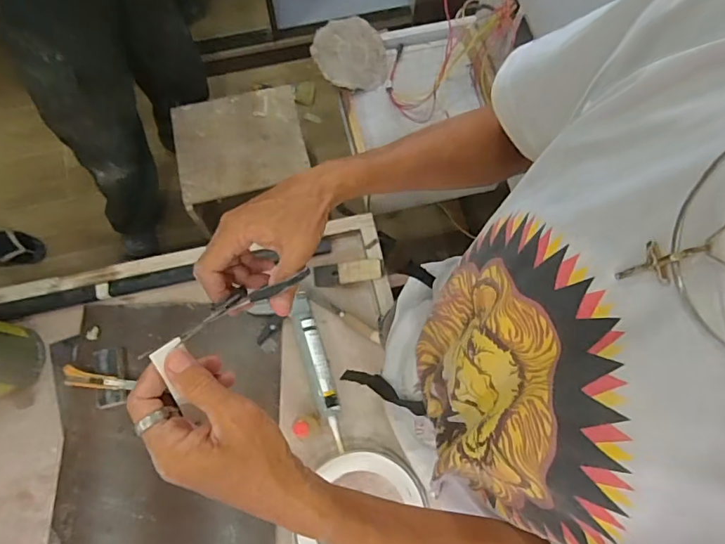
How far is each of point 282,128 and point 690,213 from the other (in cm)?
119.9

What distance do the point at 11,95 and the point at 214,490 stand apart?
6.370 feet

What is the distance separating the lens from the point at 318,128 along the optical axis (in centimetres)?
163.9

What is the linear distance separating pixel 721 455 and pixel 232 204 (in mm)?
1242

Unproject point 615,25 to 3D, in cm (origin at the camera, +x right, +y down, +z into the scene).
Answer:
(16.1, -15.7, 30.3)

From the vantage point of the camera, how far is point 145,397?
29.1 cm

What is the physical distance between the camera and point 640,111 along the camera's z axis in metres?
0.242

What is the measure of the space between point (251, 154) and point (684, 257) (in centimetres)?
119.3

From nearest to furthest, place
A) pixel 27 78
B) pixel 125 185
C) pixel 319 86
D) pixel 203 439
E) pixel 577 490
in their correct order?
1. pixel 577 490
2. pixel 203 439
3. pixel 27 78
4. pixel 125 185
5. pixel 319 86

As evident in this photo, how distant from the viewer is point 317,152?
1.647 meters

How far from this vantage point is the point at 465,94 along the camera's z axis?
1.141 m

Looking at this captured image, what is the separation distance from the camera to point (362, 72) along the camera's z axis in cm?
108.0

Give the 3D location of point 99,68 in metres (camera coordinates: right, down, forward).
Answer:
(-0.566, -0.436, 0.984)

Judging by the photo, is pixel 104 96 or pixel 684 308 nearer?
pixel 684 308

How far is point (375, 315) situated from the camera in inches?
43.40

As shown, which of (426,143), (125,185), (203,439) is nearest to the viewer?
(203,439)

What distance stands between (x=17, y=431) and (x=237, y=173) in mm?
792

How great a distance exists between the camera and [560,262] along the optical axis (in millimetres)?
267

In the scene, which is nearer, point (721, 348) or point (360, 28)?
point (721, 348)

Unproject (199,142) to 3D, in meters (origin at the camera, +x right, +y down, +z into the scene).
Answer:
(-0.456, -0.361, 1.285)

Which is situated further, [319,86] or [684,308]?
[319,86]

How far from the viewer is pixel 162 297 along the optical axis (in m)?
1.099

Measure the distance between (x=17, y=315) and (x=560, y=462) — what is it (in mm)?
1225
